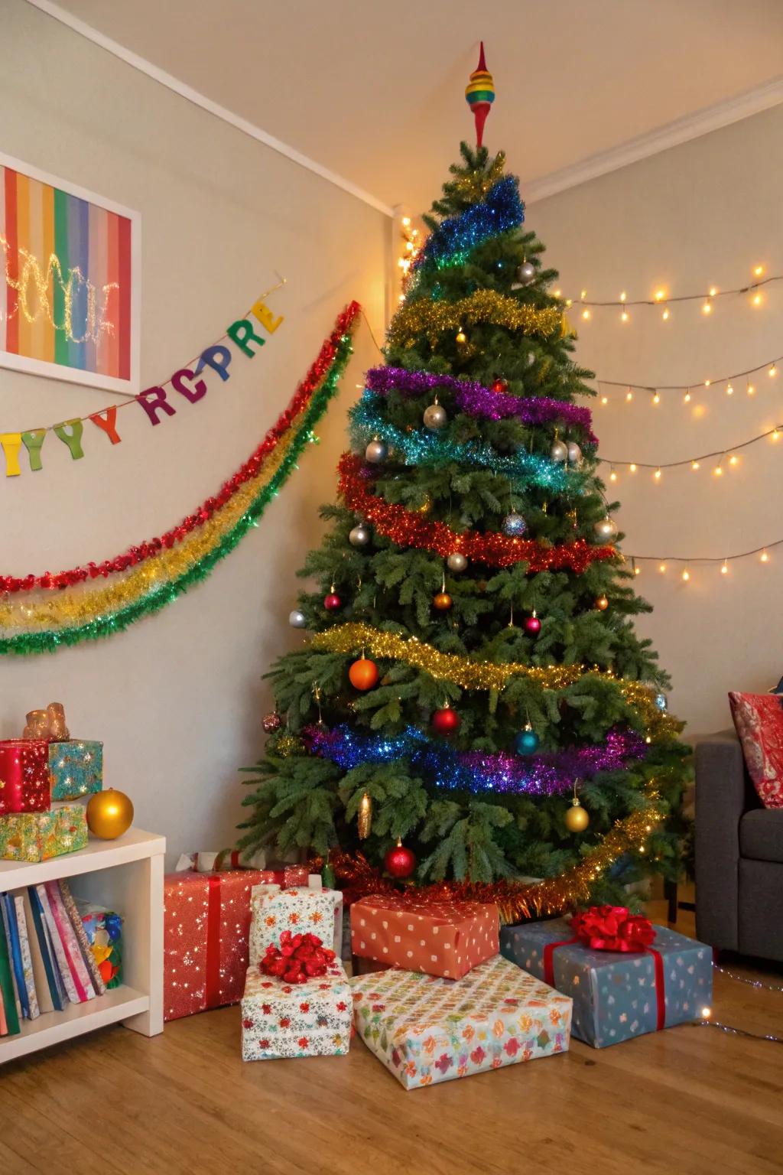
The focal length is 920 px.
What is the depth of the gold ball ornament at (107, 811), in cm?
207.2
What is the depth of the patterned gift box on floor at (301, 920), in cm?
213.5
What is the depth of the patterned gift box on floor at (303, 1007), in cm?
189.7
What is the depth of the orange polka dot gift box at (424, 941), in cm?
214.6
